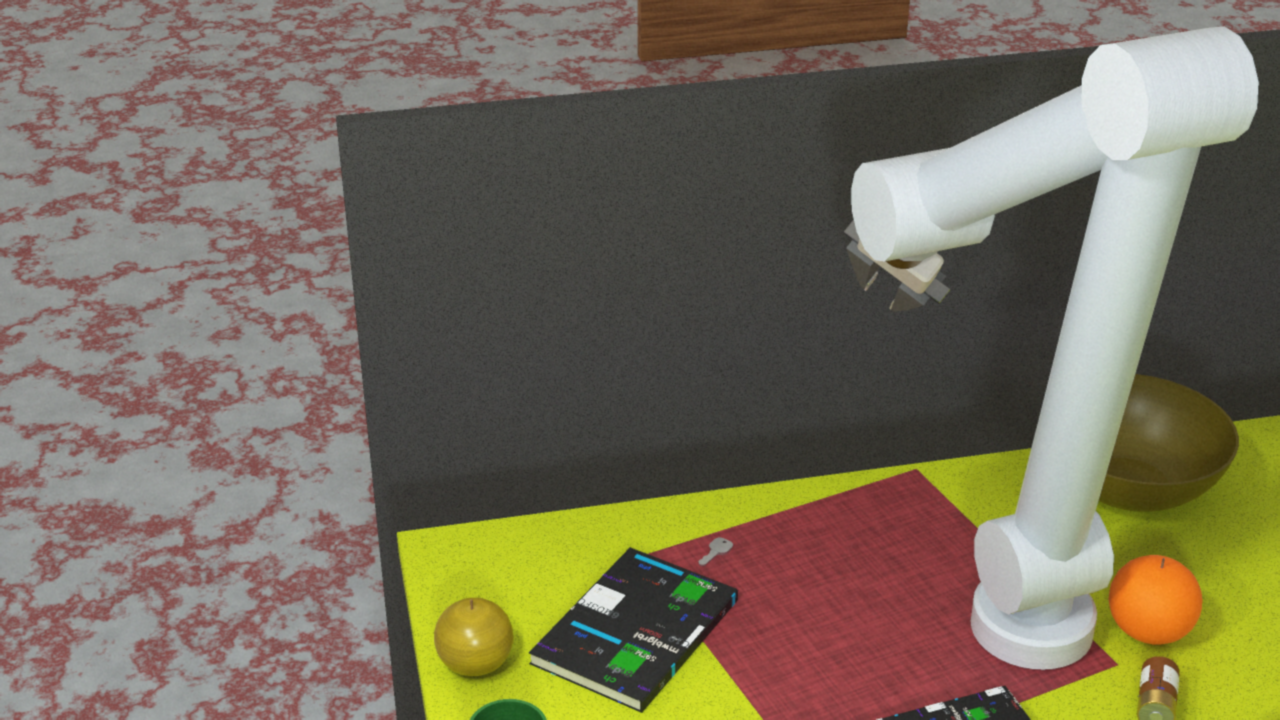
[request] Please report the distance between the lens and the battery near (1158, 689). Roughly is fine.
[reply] 1.6 m
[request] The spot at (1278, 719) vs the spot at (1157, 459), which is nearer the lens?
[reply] The spot at (1278, 719)
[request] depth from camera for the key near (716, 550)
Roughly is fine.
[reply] 1.8 m
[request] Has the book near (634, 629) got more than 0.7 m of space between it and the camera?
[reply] Yes
